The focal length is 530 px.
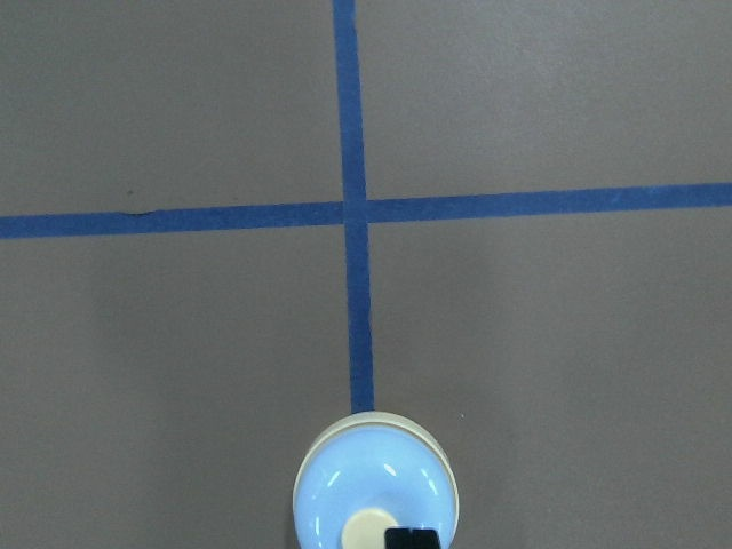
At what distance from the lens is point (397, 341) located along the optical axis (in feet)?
0.715

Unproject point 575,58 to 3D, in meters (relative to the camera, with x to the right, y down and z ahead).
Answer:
(0.088, -0.090, 0.221)

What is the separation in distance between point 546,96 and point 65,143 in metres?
0.208

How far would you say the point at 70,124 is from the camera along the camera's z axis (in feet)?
0.757

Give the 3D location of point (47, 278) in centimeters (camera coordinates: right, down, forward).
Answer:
(-13.8, 0.3, 22.7)

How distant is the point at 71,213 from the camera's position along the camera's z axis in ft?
0.750

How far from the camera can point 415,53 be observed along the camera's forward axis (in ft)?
0.737

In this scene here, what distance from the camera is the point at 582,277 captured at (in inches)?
8.48

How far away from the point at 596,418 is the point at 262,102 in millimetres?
191

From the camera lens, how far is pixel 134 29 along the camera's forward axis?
23.2 centimetres

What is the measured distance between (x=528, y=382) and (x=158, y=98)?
19.8 centimetres

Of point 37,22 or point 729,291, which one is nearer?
point 729,291

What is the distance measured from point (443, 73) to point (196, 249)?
0.129 m

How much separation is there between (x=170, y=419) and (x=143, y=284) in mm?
58

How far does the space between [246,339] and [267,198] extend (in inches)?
2.36

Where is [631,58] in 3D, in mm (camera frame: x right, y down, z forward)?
(111, -89, 220)

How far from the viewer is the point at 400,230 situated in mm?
221

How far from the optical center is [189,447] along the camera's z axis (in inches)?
8.65

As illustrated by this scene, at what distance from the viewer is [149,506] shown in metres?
0.219
